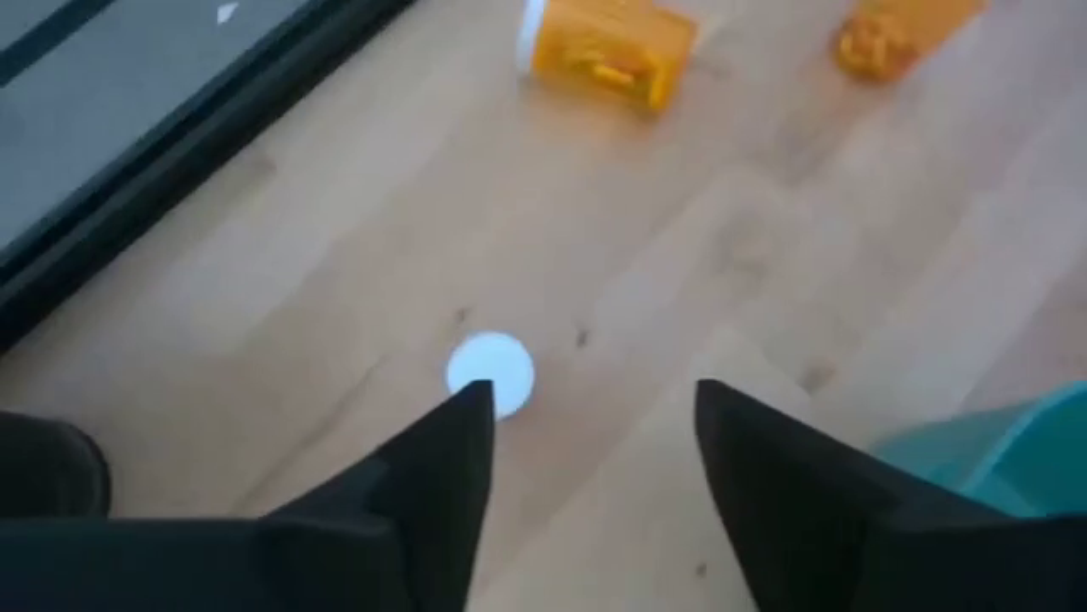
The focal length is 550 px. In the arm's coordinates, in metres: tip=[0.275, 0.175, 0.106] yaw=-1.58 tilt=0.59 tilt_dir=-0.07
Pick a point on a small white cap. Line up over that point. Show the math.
Small white cap: at (530, 41)
Going straight down, the gripper lands at: (563, 425)
Error right in the picture ~ -0.014 m
Error up in the picture ~ 0.149 m
Picture right, in the arm's axes = (cos(yaw), sin(yaw)) = (cos(-1.58), sin(-1.58)) = (-0.009, -1.000)
Picture up, in the arm's axes = (-sin(yaw), cos(yaw)) = (1.000, -0.009)
Move = error right * picture right + error up * picture up = -0.014 * (-0.009, -1.000) + 0.149 * (1.000, -0.009) = (0.149, 0.013) m
Target = tip + move = (0.275, 0.175) + (0.149, 0.013) = (0.424, 0.188) m
Length of the move = sqrt(0.149**2 + 0.013**2) = 0.150 m
Lined up to begin with (within 0.02 m)? 0.150 >= 0.02, so no
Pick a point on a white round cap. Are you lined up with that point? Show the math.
White round cap: at (493, 357)
Going straight down, the gripper lands at: (563, 425)
Error right in the picture ~ -0.024 m
Error up in the picture ~ 0.019 m
Picture right, in the arm's axes = (cos(yaw), sin(yaw)) = (cos(-1.58), sin(-1.58)) = (-0.009, -1.000)
Picture up, in the arm's axes = (-sin(yaw), cos(yaw)) = (1.000, -0.009)
Move = error right * picture right + error up * picture up = -0.024 * (-0.009, -1.000) + 0.019 * (1.000, -0.009) = (0.019, 0.024) m
Target = tip + move = (0.275, 0.175) + (0.019, 0.024) = (0.294, 0.199) m
Length of the move = sqrt(0.019**2 + 0.024**2) = 0.031 m
Lined up (within 0.02 m)? 0.031 >= 0.02, so no
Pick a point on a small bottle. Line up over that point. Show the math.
Small bottle: at (602, 45)
Going straight down, the gripper lands at: (563, 425)
Error right in the picture ~ 0.015 m
Error up in the picture ~ 0.146 m
Picture right, in the arm's axes = (cos(yaw), sin(yaw)) = (cos(-1.58), sin(-1.58)) = (-0.009, -1.000)
Picture up, in the arm's axes = (-sin(yaw), cos(yaw)) = (1.000, -0.009)
Move = error right * picture right + error up * picture up = 0.015 * (-0.009, -1.000) + 0.146 * (1.000, -0.009) = (0.146, -0.016) m
Target = tip + move = (0.275, 0.175) + (0.146, -0.016) = (0.421, 0.159) m
Length of the move = sqrt(0.146**2 + (-0.016)**2) = 0.147 m
Lined up to begin with (within 0.02 m)? 0.147 >= 0.02, so no
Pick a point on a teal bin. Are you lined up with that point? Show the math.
Teal bin: at (979, 458)
Going straight down, the gripper lands at: (563, 425)
Error right in the picture ~ 0.108 m
Error up in the picture ~ -0.011 m
Picture right, in the arm's axes = (cos(yaw), sin(yaw)) = (cos(-1.58), sin(-1.58)) = (-0.009, -1.000)
Picture up, in the arm's axes = (-sin(yaw), cos(yaw)) = (1.000, -0.009)
Move = error right * picture right + error up * picture up = 0.108 * (-0.009, -1.000) + (-0.011) * (1.000, -0.009) = (-0.012, -0.108) m
Target = tip + move = (0.275, 0.175) + (-0.012, -0.108) = (0.263, 0.067) m
Length of the move = sqrt((-0.012)**2 + (-0.108)**2) = 0.109 m
Lined up (within 0.02 m)? 0.109 >= 0.02, so no
